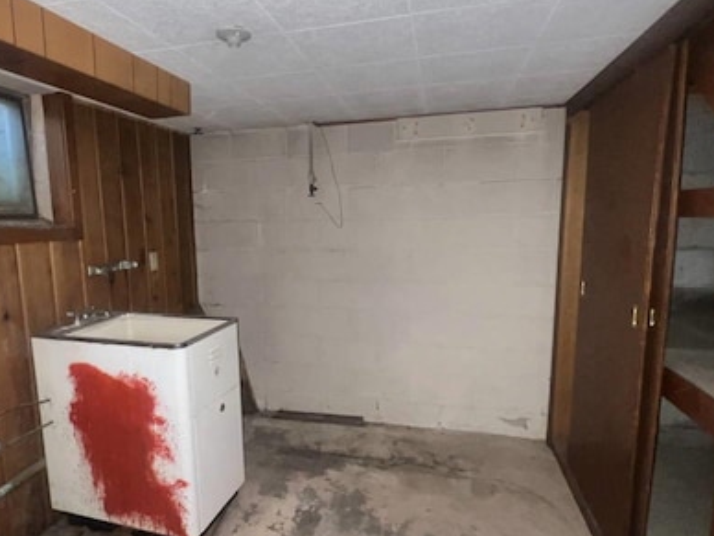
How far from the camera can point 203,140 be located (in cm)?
343

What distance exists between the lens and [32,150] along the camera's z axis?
87.1 inches

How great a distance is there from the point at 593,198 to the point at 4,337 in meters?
2.96

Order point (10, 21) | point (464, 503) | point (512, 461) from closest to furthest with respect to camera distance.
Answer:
point (10, 21) → point (464, 503) → point (512, 461)

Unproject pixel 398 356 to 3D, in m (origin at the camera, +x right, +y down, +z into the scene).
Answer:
(0.27, 0.66, 3.41)

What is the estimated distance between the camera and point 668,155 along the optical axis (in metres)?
1.78

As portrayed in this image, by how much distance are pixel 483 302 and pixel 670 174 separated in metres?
1.64

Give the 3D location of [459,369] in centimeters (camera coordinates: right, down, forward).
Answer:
(69, 73, 335)

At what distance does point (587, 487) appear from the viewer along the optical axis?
243cm

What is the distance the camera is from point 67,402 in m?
1.93

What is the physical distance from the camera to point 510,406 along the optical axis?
10.9 ft

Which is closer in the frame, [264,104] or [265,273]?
[264,104]

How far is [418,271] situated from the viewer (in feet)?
10.9

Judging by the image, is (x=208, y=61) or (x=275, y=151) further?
(x=275, y=151)

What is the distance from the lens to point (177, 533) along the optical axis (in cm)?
192

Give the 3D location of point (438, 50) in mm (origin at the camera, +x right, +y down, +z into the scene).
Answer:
(318, -900, 2032)

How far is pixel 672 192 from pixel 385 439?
2.25 meters

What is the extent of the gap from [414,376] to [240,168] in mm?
2013

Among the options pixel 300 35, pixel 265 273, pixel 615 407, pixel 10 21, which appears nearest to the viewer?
pixel 10 21

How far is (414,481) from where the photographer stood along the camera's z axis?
106 inches

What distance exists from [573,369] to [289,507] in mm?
1829

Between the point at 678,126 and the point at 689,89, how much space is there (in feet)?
0.45

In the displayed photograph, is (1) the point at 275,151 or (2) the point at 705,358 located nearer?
(2) the point at 705,358
